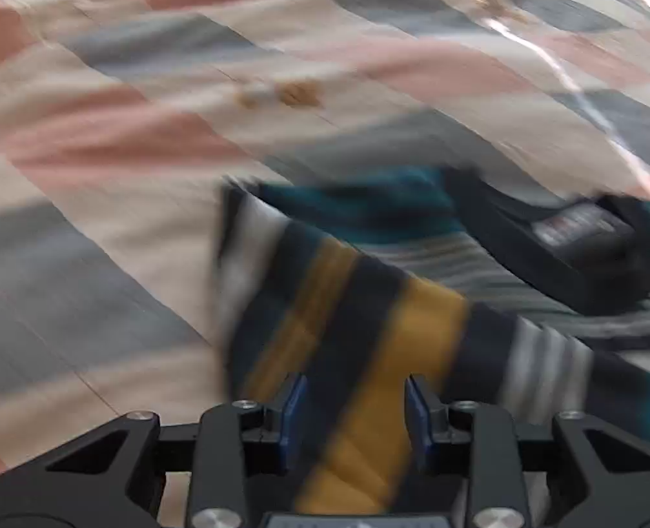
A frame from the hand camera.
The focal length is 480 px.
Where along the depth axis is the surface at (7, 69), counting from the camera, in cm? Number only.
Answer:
34.1
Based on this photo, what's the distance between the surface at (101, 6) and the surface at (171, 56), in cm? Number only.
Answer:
14.9
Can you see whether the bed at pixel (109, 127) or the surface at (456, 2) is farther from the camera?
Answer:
surface at (456, 2)
